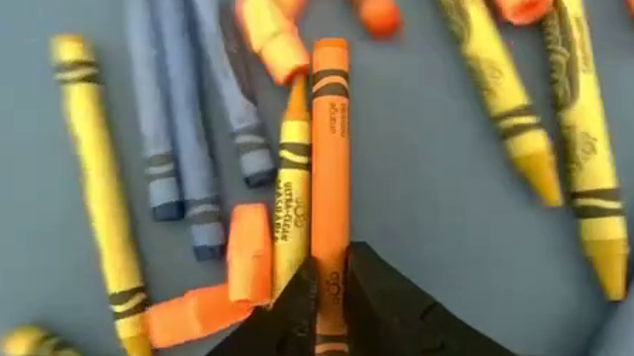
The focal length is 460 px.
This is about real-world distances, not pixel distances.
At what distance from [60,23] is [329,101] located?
0.079 metres

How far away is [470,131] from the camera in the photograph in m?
0.118

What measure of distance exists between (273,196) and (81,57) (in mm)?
62

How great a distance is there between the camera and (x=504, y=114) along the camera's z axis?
114mm

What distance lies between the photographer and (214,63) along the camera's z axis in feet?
0.376

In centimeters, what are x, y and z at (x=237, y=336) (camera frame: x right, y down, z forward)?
(-1.1, 2.2, 6.1)

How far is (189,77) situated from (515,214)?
0.285 ft

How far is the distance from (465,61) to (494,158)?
25mm

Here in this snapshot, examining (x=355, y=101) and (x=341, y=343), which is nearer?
(x=341, y=343)

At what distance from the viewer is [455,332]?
67 millimetres

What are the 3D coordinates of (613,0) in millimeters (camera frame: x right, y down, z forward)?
(73, -44, 123)

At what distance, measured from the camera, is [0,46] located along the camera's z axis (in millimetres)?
120

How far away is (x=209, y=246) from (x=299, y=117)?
38 millimetres

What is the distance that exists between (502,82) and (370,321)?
0.230 feet

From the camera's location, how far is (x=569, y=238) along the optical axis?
115 millimetres

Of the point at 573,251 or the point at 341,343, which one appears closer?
the point at 341,343

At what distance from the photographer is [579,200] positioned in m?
0.112

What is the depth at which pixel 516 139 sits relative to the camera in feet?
0.371

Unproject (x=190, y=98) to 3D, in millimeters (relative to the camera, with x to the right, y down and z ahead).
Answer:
(-32, -20, 113)

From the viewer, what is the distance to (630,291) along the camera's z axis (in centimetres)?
10.9
